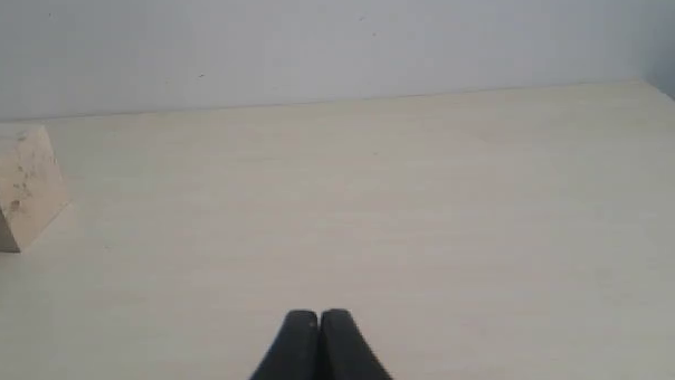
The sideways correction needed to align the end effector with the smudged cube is 23.6 centimeters to the left.
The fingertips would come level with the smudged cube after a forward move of 31.1 centimeters.
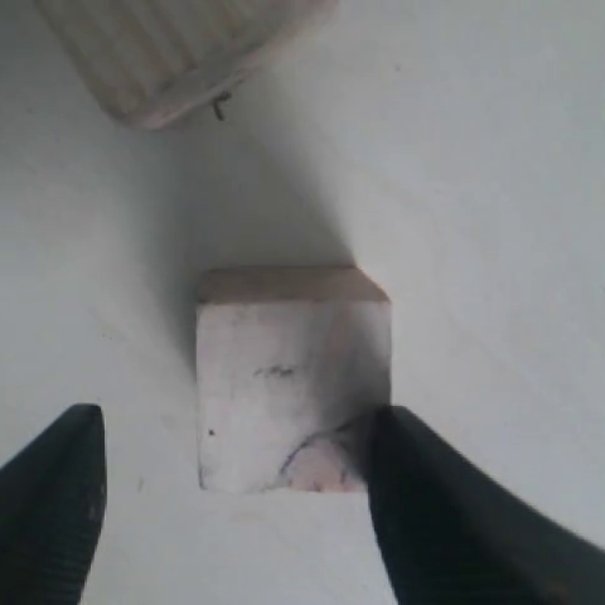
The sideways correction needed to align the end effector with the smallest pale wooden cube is 1.1 centimeters to the right.
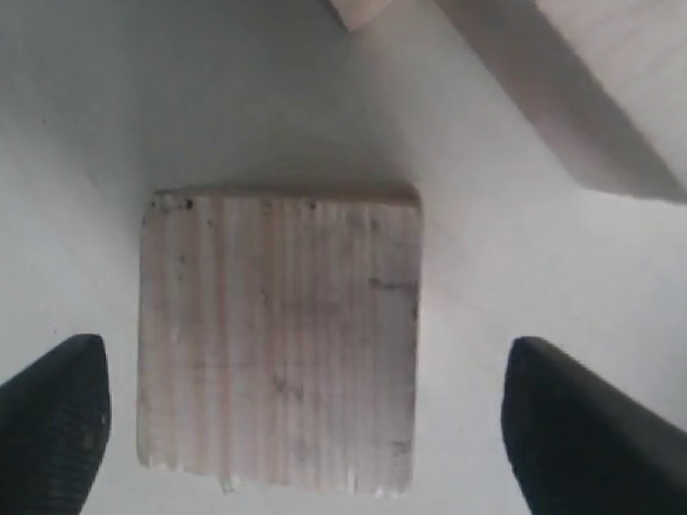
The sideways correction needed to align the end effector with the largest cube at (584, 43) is 3.7 centimeters to the right.
